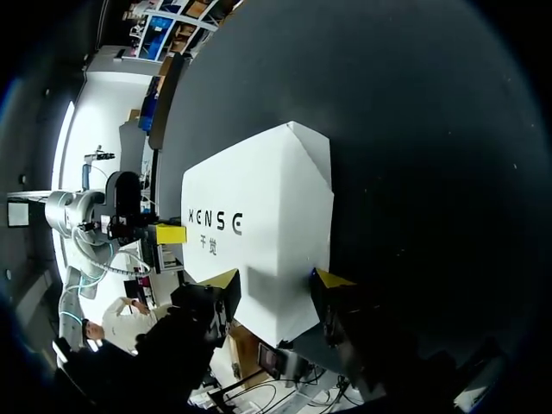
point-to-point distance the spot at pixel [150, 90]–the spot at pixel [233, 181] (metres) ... 3.563
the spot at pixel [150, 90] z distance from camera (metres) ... 2.085
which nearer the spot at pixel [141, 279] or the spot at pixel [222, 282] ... spot at pixel [222, 282]
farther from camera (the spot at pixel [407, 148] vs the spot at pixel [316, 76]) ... spot at pixel [316, 76]
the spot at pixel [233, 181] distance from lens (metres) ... 0.132
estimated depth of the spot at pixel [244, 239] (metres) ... 0.119
